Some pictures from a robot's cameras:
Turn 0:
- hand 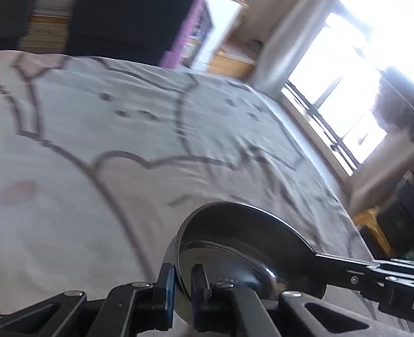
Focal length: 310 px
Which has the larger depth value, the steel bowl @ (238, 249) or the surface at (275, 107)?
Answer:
the surface at (275, 107)
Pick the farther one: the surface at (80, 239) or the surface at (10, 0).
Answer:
the surface at (10, 0)
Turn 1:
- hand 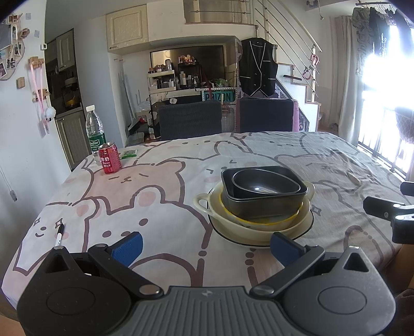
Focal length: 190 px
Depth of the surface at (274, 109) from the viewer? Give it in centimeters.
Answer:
approximately 118.8 centimetres
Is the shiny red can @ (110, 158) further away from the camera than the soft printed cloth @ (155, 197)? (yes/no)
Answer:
yes
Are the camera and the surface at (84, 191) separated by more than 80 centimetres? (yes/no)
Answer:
no
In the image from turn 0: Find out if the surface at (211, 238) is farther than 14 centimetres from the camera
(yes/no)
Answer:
yes
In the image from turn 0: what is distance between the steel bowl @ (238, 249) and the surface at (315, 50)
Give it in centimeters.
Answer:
approximately 302.6 centimetres
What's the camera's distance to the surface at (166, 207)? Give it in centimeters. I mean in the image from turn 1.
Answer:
approximately 42.8 centimetres
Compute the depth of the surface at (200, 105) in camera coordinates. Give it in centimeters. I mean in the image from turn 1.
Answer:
approximately 109.5 centimetres
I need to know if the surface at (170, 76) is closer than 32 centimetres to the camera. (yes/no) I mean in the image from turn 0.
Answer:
no
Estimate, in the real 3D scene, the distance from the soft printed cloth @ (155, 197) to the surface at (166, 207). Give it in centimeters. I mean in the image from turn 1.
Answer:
approximately 5.6 centimetres
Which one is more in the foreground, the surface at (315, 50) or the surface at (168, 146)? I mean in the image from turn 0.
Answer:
the surface at (168, 146)
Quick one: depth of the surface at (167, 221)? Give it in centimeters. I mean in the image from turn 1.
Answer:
approximately 38.8 centimetres
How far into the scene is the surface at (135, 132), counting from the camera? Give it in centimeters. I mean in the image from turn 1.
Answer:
approximately 243.6 centimetres
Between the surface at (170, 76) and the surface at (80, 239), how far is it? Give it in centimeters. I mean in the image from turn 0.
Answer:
approximately 41.9 centimetres
